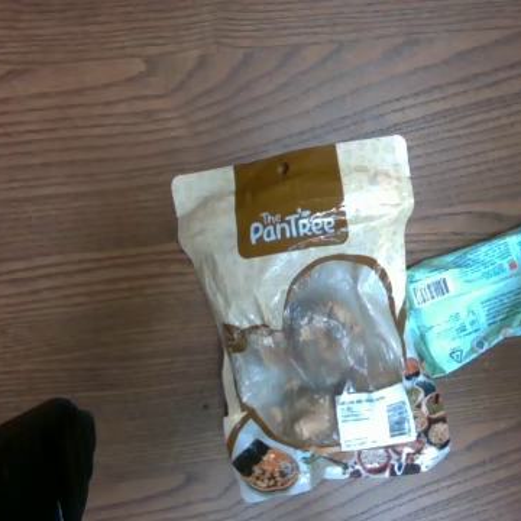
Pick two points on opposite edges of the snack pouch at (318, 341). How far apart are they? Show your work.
Physical size ≈ 21.4 cm
Edges: (285, 154), (343, 477)
Size in pixels = √((343 − 285)² + (477 − 154)²) = 328 px
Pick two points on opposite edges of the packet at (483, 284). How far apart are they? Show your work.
Physical size ≈ 6.5 cm
Edges: (470, 247), (503, 338)
Size in pixels = √((503 − 470)² + (338 − 247)²) = 97 px
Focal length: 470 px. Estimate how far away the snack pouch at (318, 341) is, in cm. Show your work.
Distance = focal length × physical size / size in pixels = 470 × 21.4 / 328 = 30.7 cm
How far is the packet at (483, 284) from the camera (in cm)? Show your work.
Distance = focal length × physical size / size in pixels = 470 × 6.5 / 97 = 31.5 cm
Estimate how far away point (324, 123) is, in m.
0.32
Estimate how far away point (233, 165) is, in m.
0.32
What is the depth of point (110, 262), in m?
0.31
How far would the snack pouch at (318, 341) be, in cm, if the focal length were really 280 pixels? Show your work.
Distance = focal length × physical size / size in pixels = 280 × 21.4 / 328 = 18.3 cm
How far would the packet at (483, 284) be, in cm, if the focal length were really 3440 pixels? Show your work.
Distance = focal length × physical size / size in pixels = 3440 × 6.5 / 97 = 230.5 cm
